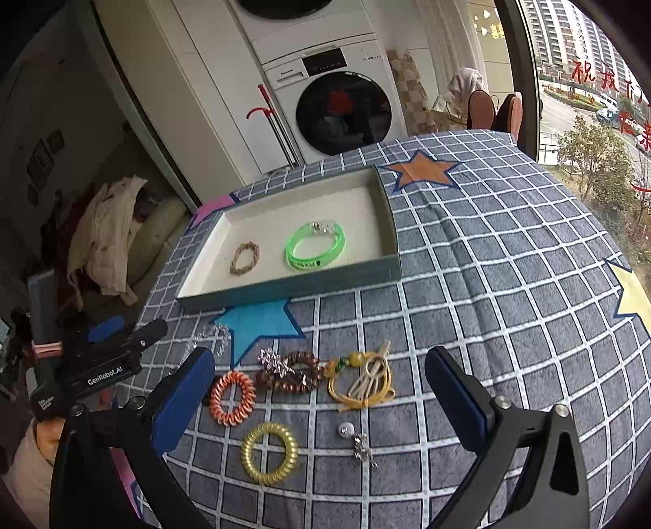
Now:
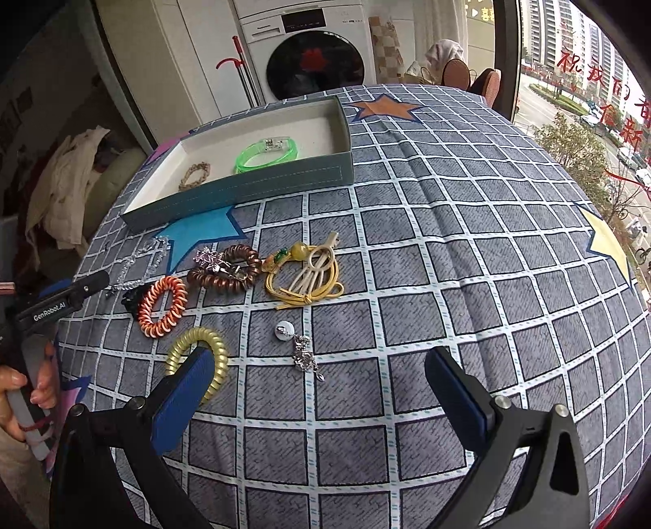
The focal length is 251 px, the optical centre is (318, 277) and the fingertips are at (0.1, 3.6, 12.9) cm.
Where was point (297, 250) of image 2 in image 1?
[354, 359]
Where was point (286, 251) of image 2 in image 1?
[345, 360]
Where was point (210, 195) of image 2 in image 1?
[266, 291]
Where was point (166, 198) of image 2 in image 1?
[222, 291]
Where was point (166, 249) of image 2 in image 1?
[227, 339]
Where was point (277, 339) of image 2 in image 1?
[340, 436]
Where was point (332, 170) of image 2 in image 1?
[382, 271]
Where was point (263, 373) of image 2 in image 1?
[328, 461]
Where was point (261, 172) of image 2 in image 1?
[314, 274]
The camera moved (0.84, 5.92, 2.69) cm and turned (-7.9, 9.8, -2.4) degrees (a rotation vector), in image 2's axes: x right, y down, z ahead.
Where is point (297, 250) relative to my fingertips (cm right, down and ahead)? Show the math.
Match in image 1: (354, 359)
Lens distortion: small
With the camera's turn undone = (354, 359) rotated by (7.9, -9.8, 2.4) degrees = (308, 322)
Parallax in y = 322 − 250 = 72 px
Pixels from centre = 322 − 277 = 45 px
Depth = (focal length × move down − pixels from centre × move ahead) ÷ parallax = (251 × 5.92 − 45 × 2.69) ÷ 72 = (1485.92 − 121.05) ÷ 72 = 1364.87 ÷ 72 = 19.0 cm
Right of the camera = (x − centre x) × depth ÷ focal length = (297 − 318) × 19.0 ÷ 251 = -1.6 cm
Down from the camera = (y − centre y) × depth ÷ focal length = (250 − 277) × 19.0 ÷ 251 = -2.0 cm
Offset = (right, down, depth) − fingertips = (-1.6, -2.0, 19.0) − (0.1, 3.6, 12.9) = (-1.7, -5.6, 6.1) cm
Is that point where the fingertips would close? no
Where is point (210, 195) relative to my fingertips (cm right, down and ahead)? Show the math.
Match in image 1: (266, 291)
Lens distortion: too large to triangulate
Depth by eye ≈ 23.0 cm
Right of the camera ≈ -11.0 cm
Down from the camera ≈ -8.4 cm
Offset = (right, down, depth) − fingertips = (-11.0, -8.4, 23.0) − (0.1, 3.6, 12.9) = (-11.1, -12.0, 10.1) cm
Is that point where the fingertips would close? no
